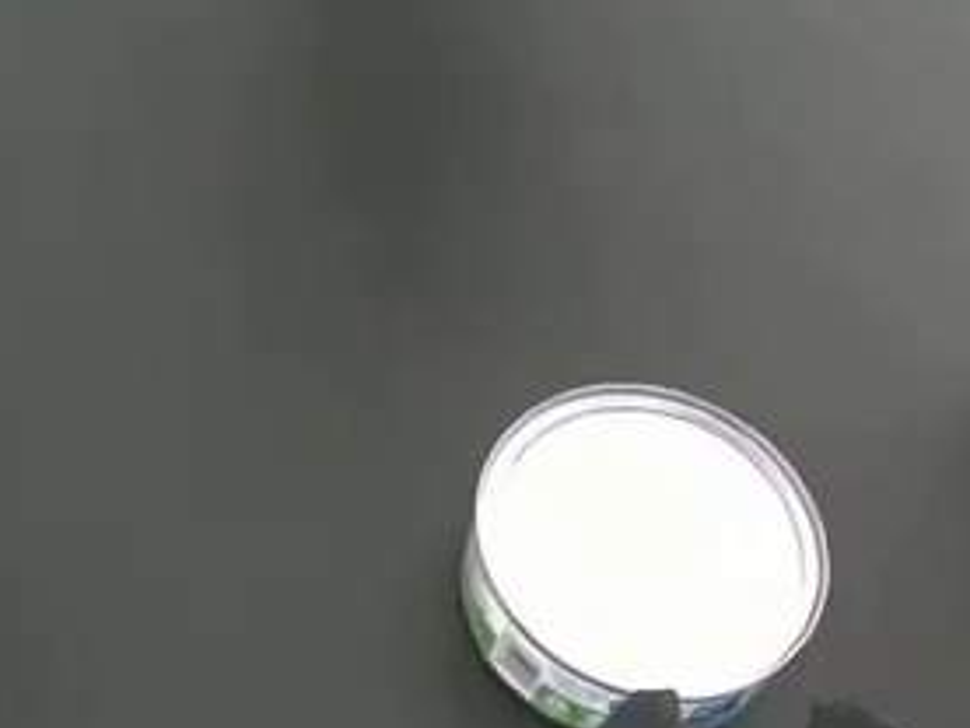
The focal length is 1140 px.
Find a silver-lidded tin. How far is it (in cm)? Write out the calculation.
Pixel: (649, 561)
Edge pixels: (463, 560), (828, 560)
Size in pixels = 828 − 463 = 365 px
Physical size ≈ 8.6 cm
Depth = focal length × physical size / size in pixels = 1140 × 8.6 / 365 = 26.9 cm
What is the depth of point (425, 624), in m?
0.28
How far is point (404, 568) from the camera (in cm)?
28.1
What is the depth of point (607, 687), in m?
0.24
